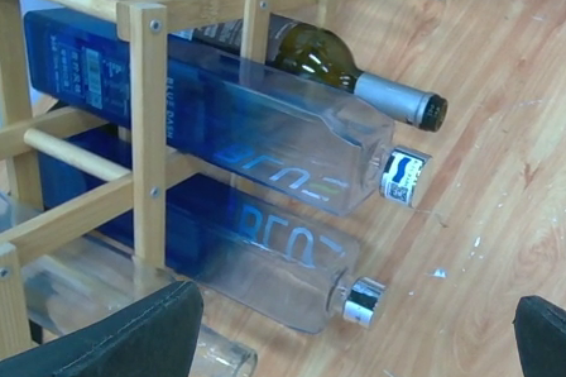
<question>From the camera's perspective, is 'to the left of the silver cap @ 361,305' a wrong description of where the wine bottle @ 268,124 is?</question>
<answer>no</answer>
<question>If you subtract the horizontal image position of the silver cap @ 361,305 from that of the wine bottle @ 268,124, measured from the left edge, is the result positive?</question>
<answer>no</answer>
